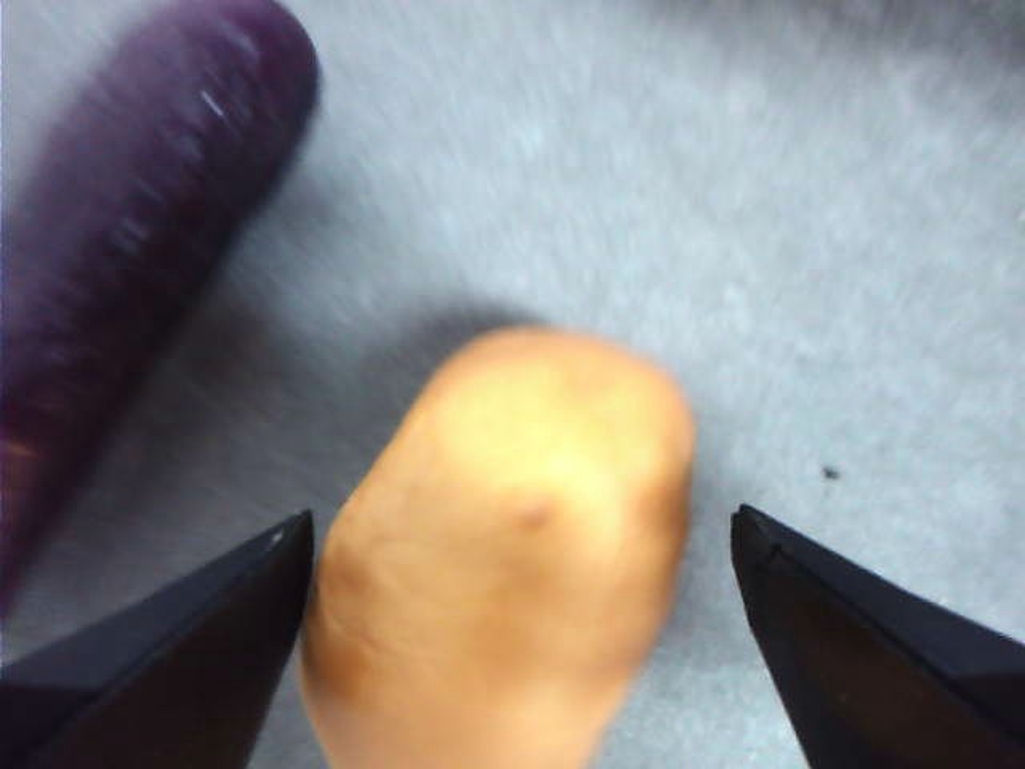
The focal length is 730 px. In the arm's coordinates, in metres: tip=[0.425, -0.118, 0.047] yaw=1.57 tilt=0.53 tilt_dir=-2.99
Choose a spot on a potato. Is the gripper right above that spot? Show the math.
Potato: at (505, 531)
Going straight down, the gripper lands at: (524, 532)
Gap right in the picture: about 0.000 m
Gap up in the picture: about 0.001 m
Picture right, in the arm's axes = (cos(yaw), sin(yaw)) = (cos(1.57), sin(1.57)) = (0.001, 1.000)
Picture up, in the arm's axes = (-sin(yaw), cos(yaw)) = (-1.000, 0.001)
Move = gap right * picture right + gap up * picture up = 0.000 * (0.001, 1.000) + 0.001 * (-1.000, 0.001) = (-0.001, 0.000) m
Goal = tip + move = (0.425, -0.118) + (-0.001, 0.000) = (0.424, -0.118) m
Length of the move = sqrt((-0.001)^2 + 0.000^2) = 0.001 m
Lined up (within 0.02 m)? 0.001 < 0.02, so yes
